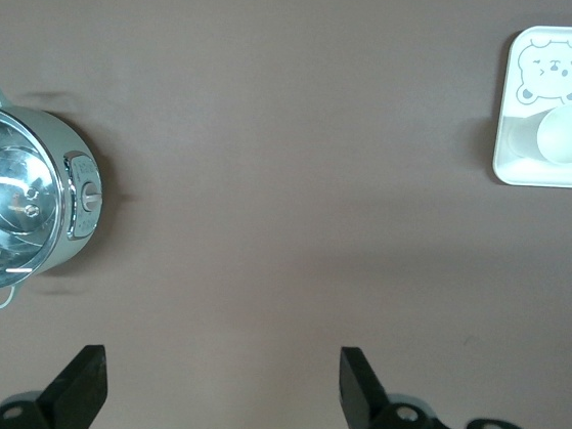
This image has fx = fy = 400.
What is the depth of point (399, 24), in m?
0.566
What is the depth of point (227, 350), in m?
0.660
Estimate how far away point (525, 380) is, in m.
0.641
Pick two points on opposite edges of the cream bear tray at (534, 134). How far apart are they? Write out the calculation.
Real span ≈ 22.0 cm
Edges: (532, 28), (532, 184)
Span in pixels = 184 - 28 = 156 px
